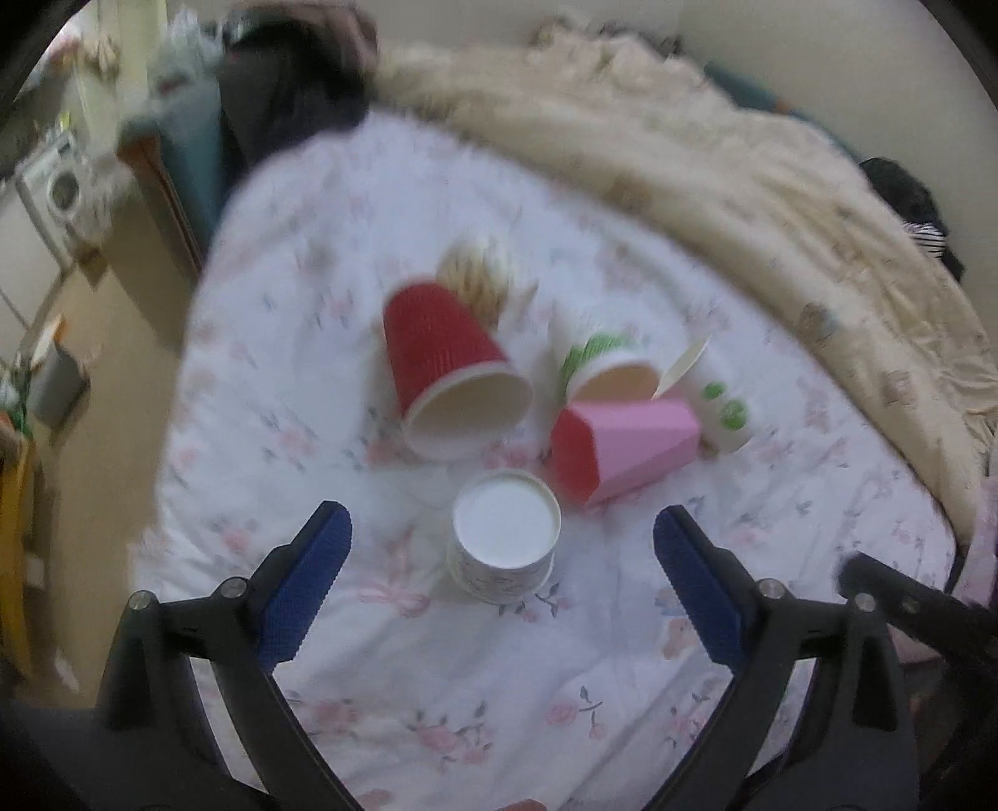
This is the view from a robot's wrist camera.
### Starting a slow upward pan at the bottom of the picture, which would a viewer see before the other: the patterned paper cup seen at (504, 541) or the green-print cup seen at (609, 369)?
the patterned paper cup

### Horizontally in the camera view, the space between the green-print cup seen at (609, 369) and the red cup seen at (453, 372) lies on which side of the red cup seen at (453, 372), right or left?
right

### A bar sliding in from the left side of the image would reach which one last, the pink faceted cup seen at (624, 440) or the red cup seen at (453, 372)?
the pink faceted cup

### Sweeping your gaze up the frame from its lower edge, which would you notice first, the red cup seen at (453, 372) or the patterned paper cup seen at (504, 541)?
the patterned paper cup

